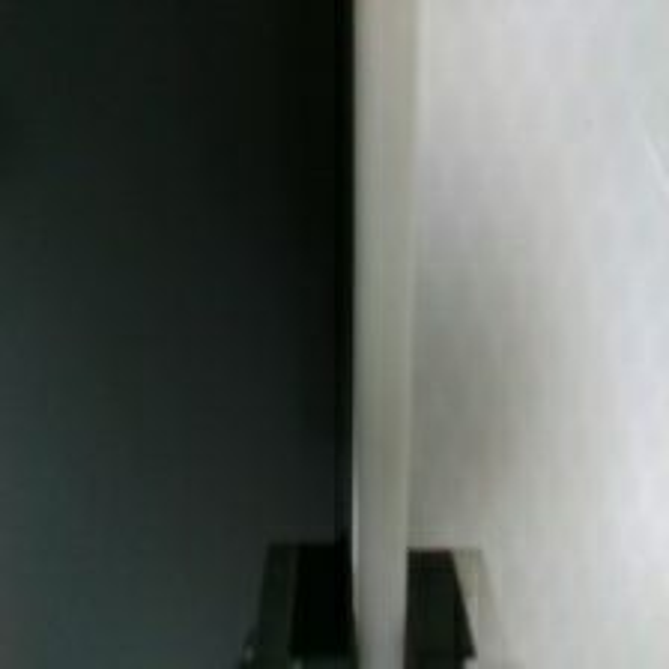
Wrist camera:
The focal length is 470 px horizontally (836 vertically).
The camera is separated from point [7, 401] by one hundred seventeen millimetres.
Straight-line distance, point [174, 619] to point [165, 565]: ten millimetres.
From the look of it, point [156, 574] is one hundred twenty-six millimetres from the camera.
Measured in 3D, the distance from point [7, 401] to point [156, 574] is forty-four millimetres.
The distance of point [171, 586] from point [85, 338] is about forty-three millimetres.
